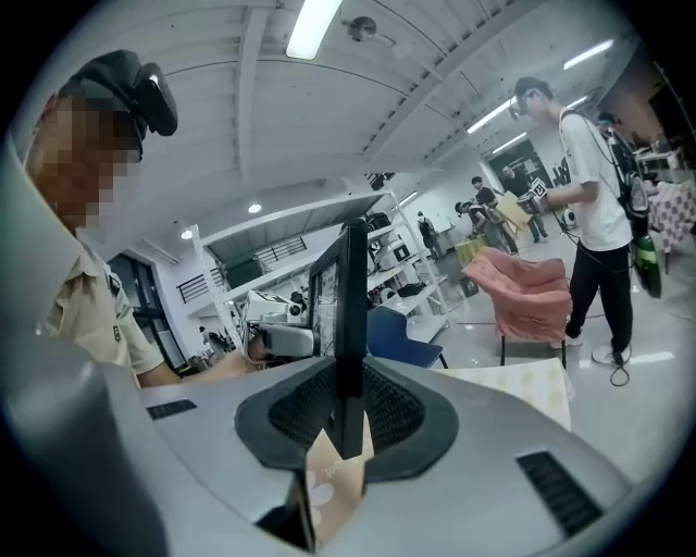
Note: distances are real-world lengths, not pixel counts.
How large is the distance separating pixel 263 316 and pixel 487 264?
1552 millimetres

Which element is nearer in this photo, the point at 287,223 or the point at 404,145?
the point at 287,223

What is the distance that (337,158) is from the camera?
2.230m

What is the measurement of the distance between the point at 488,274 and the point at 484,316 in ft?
3.239

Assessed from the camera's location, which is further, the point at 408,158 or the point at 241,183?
the point at 408,158

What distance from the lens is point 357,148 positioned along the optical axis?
88.59 inches

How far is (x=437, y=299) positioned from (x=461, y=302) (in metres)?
0.709

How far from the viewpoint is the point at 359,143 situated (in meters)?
2.135

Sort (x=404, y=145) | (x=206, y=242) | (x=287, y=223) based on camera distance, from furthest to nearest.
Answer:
1. (x=404, y=145)
2. (x=287, y=223)
3. (x=206, y=242)

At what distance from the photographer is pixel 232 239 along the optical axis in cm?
112.7

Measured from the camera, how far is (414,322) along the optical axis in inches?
84.37

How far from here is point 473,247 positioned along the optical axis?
2.476 m

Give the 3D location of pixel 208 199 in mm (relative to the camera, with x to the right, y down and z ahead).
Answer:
(-1685, -954, 1490)

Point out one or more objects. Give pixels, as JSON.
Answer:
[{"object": "tan paper tag", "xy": [332, 479]}]

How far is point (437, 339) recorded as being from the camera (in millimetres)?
1803

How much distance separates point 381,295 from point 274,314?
2.296m

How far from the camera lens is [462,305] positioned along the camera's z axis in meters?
2.202

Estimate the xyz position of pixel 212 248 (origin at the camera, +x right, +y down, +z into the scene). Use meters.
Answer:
(-1.071, -0.242, 1.059)
